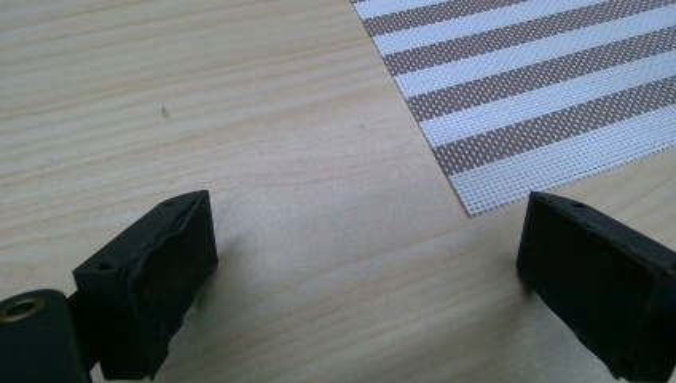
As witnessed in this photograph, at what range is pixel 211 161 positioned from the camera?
11.4cm

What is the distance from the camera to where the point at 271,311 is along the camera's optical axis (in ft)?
0.304

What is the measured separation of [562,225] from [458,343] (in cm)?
4.1

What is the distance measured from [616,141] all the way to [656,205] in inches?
0.95

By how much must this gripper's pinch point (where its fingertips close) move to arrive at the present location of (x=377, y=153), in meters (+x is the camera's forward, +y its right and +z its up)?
(0.002, 0.003, 0.020)

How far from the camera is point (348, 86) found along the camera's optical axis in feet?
0.423

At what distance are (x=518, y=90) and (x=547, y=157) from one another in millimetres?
30

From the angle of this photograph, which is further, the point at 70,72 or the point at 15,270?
the point at 70,72

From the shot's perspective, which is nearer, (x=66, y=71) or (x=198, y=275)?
(x=198, y=275)

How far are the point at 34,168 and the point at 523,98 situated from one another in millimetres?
171

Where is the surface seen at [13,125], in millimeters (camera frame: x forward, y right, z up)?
(121, -114, 23)

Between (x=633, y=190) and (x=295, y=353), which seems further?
(x=633, y=190)

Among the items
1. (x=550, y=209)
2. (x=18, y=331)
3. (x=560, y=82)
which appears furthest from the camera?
(x=560, y=82)

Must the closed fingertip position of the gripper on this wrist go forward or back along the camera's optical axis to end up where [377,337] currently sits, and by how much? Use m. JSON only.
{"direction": "back", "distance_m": 0.024}

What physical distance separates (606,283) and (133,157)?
13.0 centimetres

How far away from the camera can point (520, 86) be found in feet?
0.421

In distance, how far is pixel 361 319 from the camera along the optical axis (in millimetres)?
92

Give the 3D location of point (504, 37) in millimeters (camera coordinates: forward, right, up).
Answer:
(141, 68, 63)

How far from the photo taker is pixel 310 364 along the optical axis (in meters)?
0.087

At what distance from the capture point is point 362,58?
136 millimetres

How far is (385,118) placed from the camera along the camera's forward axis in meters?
0.122

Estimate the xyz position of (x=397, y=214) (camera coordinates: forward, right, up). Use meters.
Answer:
(0.106, 0.018, -0.007)

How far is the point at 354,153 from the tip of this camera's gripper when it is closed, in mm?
21

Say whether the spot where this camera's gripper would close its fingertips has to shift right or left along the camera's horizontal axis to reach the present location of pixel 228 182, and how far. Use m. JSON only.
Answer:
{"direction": "left", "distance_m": 0.045}

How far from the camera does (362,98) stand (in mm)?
126

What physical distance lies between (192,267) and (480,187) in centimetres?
8.6

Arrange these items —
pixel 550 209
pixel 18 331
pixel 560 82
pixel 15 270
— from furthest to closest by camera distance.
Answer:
pixel 560 82 > pixel 15 270 > pixel 550 209 > pixel 18 331
